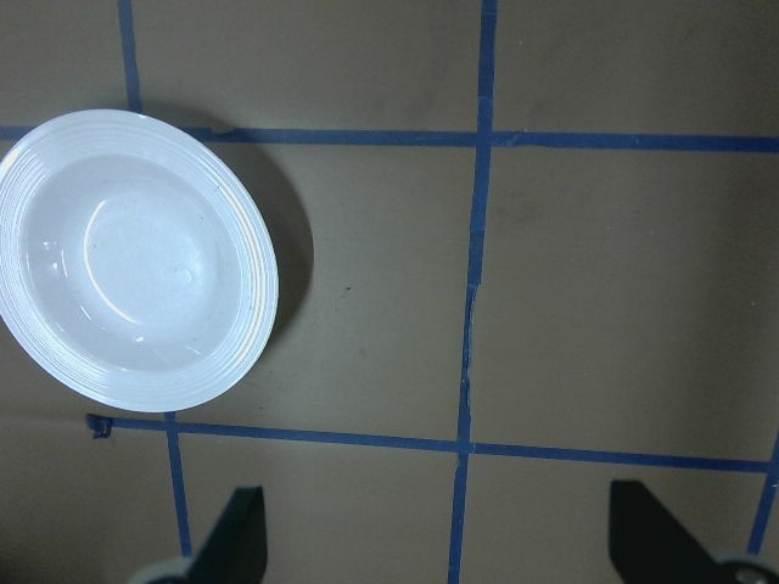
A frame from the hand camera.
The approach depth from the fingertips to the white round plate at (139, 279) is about 11.1 in.
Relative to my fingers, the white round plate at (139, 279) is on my left.
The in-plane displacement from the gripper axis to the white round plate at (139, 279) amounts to 8.2 in left and 1.4 in up.
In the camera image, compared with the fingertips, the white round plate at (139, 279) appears higher.
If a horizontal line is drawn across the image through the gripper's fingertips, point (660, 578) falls below it.
